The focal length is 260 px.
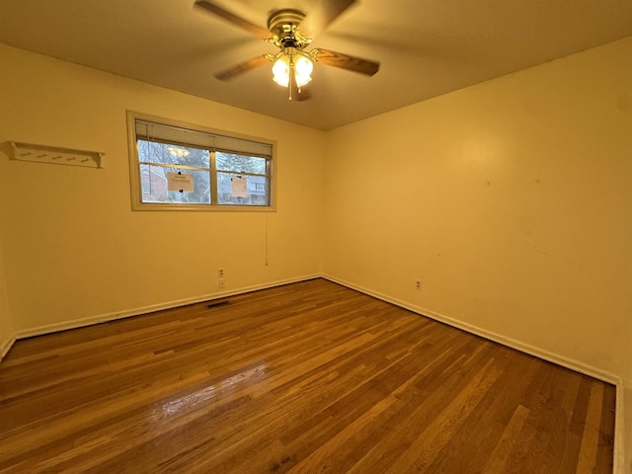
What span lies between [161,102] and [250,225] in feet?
5.30

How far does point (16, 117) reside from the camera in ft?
6.69

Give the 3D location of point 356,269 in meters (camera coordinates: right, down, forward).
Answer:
(0.58, 0.46, 3.68)

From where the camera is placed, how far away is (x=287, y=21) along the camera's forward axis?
5.07 ft

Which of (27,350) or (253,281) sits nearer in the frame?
(27,350)

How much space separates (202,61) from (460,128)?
2389mm

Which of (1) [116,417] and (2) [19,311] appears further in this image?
(2) [19,311]

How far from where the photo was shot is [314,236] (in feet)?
13.6

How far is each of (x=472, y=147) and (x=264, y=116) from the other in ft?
8.00

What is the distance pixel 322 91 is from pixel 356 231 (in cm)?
182

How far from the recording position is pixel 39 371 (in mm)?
1791

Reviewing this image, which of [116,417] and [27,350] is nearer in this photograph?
[116,417]

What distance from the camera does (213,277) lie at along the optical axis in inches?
125

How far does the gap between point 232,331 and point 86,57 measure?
261 centimetres

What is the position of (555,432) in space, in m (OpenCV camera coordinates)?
(1.31, 1.07, 1.41)

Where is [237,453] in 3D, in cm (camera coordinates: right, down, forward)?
(-38, 105, 125)

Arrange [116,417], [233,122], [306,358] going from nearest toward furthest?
[116,417], [306,358], [233,122]

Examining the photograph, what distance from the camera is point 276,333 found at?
240 cm

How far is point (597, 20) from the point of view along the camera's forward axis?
1.54 metres

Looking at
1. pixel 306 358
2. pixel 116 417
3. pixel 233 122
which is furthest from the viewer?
pixel 233 122

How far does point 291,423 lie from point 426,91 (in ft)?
9.73

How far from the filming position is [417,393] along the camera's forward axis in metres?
1.68

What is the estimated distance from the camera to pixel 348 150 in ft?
12.1
